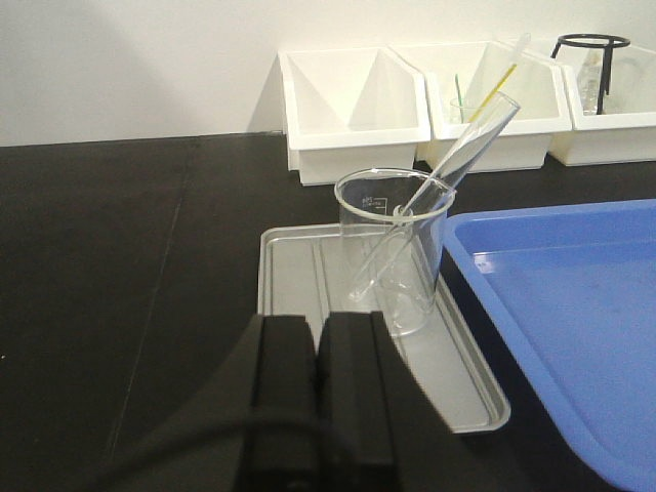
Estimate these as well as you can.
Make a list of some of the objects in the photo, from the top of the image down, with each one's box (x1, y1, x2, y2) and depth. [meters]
- black ring stand: [550, 34, 630, 115], 0.658 m
- white plastic bin: [528, 37, 656, 166], 0.583 m
- white plastic bin: [393, 42, 571, 171], 0.600 m
- white plastic bin: [279, 47, 430, 184], 0.748 m
- clear plastic bottle: [577, 49, 603, 116], 0.634 m
- clear glass beaker: [449, 97, 480, 124], 0.749 m
- clear glass beaker: [334, 169, 455, 336], 0.322 m
- blue plastic tray: [445, 200, 656, 491], 0.394 m
- gray plastic tray: [258, 224, 510, 434], 0.435 m

